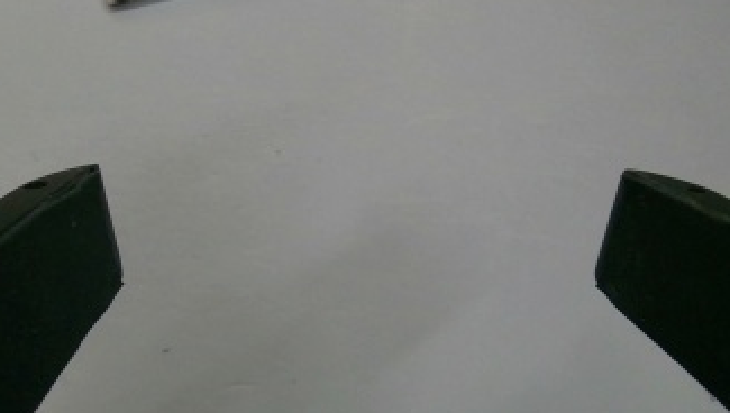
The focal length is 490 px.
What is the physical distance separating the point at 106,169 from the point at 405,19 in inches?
6.49

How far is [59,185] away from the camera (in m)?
0.075

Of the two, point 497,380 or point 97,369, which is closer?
point 97,369

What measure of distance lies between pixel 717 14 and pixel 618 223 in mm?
324

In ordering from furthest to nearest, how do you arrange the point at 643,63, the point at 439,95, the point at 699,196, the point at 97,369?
the point at 643,63, the point at 439,95, the point at 97,369, the point at 699,196

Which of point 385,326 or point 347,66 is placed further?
point 347,66

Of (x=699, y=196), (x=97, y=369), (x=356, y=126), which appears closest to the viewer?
(x=699, y=196)

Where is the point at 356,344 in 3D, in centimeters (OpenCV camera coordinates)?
(-0.3, 4.5, 15.7)

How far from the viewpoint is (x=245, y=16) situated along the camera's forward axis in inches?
8.99

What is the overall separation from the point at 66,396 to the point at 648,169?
0.251 m

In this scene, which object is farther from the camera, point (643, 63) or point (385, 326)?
point (643, 63)

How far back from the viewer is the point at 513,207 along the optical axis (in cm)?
20.5

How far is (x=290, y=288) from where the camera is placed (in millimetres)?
162

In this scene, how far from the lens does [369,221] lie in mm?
184

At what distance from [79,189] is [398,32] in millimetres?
202

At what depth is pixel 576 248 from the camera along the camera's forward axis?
0.663 feet

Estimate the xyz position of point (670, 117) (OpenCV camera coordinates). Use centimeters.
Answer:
(15.5, -4.5, 26.2)

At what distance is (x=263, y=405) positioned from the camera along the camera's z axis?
5.50 inches

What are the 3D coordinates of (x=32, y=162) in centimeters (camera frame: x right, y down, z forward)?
(-11.6, -1.5, 16.2)

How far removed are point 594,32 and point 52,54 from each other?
275 mm

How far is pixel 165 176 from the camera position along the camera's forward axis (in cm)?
17.3

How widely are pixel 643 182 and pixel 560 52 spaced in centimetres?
21.0

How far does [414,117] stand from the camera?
0.719ft
